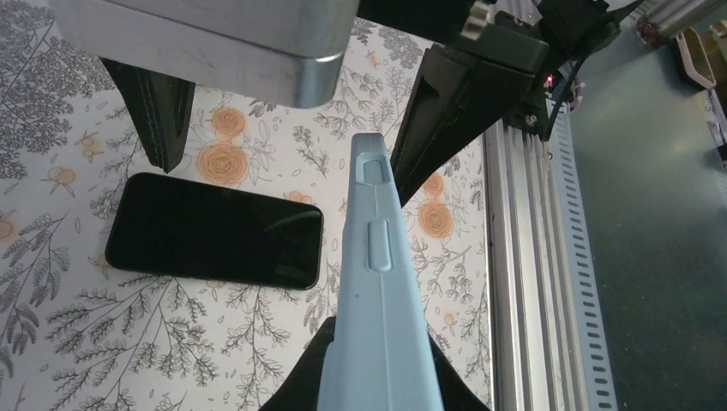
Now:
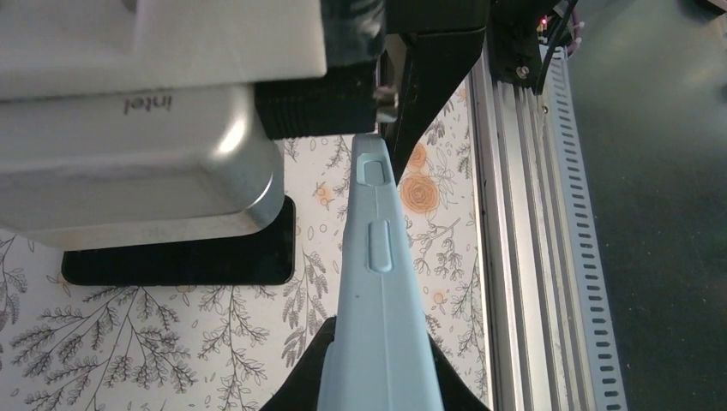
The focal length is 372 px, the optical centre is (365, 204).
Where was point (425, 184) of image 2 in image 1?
[441, 211]
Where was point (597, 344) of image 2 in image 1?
[595, 380]
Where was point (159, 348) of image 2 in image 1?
[185, 339]
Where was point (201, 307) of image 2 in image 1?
[228, 304]
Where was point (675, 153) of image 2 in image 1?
[665, 208]
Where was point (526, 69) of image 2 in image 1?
[535, 118]
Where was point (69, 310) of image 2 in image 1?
[105, 292]
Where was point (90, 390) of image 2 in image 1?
[116, 373]
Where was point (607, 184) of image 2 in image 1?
[604, 229]
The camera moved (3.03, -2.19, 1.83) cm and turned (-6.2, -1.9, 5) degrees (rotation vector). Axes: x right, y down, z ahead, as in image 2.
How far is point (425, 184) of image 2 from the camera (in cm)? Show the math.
Same point in image 1: (441, 211)
Lens distortion: small
Without the rotation = (441, 211) rotated by (6.2, 1.9, -5) degrees = (453, 163)
Shift in x = 453 - 425 = 28 px
Pixels from centre = 453 - 365 = 88 px
Depth = (focal length * move right - pixels from centre * move ahead) / shift = (372 * 3.03 - 88 * 1.83) / 28 = (1127.16 - 161.04) / 28 = 966.12 / 28 = 34.5 cm
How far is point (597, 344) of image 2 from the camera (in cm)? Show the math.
Same point in image 1: (595, 380)
Lens distortion: small
Without the rotation = (595, 380) rotated by (6.2, 1.9, -5) degrees = (615, 316)
Shift in y = 316 - 344 = -28 px
Pixels from centre = 316 - 204 = 112 px
Depth = (focal length * move down - pixels from centre * move ahead) / shift = (372 * (-2.19) - 112 * 1.83) / (-28) = (-814.68 - 204.96) / (-28) = -1019.64 / (-28) = 36.4 cm
